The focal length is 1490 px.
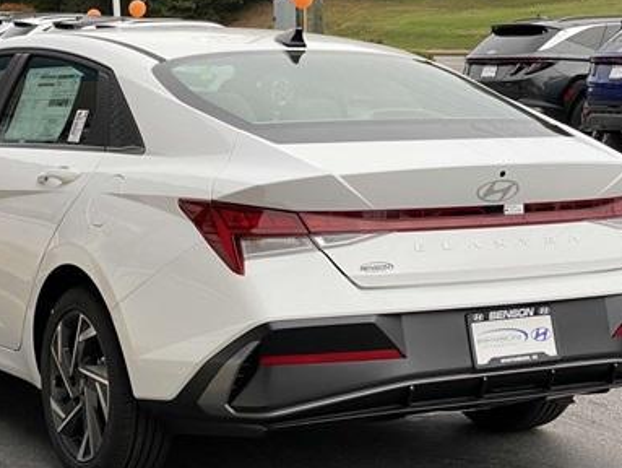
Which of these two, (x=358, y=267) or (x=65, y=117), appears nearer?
(x=358, y=267)

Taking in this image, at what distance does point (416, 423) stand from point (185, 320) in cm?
181

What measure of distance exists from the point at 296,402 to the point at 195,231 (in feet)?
2.05

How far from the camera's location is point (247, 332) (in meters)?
4.48

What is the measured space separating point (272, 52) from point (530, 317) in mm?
1629

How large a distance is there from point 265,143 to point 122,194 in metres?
0.57

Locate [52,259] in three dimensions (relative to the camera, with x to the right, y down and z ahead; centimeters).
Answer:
(-92, 9, 531)

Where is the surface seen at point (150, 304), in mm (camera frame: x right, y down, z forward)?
(-514, 226, 4765)

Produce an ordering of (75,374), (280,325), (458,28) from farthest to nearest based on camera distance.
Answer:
(458,28), (75,374), (280,325)

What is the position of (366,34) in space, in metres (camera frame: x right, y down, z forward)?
(2.36, -8.51, 64.18)

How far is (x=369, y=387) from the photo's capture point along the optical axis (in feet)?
14.8

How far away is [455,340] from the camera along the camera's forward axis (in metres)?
4.62

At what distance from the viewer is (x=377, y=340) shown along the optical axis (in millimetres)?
4529

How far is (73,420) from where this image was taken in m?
5.29

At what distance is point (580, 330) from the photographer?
4.85 meters

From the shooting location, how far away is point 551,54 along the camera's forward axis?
19.4 meters

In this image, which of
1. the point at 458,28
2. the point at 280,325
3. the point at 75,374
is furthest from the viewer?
the point at 458,28

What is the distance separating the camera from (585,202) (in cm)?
502

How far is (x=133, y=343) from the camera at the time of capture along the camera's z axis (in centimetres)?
482

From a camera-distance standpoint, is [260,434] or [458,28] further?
[458,28]

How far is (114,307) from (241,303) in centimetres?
61

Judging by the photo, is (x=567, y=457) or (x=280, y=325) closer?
(x=280, y=325)

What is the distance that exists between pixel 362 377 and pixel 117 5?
42906 millimetres
